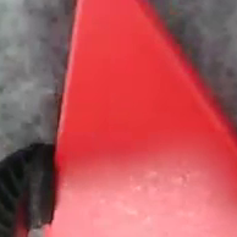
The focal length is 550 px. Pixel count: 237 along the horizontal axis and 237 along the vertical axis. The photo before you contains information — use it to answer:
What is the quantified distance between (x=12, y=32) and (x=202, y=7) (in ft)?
0.144

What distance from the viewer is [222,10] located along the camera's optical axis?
4.61 inches

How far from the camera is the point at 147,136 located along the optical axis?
4.51 inches

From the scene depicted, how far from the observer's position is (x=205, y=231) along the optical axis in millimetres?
121

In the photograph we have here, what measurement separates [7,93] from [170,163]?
4.4 cm

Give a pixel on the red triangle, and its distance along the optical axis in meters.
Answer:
(114, 60), 0.110 meters

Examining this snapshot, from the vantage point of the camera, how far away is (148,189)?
0.392ft

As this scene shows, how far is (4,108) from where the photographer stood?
0.136 m

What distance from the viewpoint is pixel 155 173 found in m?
0.118

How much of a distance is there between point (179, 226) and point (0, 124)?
0.051 meters

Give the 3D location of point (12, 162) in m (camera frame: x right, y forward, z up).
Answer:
(-0.022, 0.118, -0.009)

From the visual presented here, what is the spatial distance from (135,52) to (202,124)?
0.065 feet

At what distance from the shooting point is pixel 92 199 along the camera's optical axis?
4.82 inches

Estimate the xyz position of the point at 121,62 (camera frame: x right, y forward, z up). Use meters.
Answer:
(0.001, 0.110, 0.011)

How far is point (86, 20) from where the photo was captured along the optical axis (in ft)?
0.363
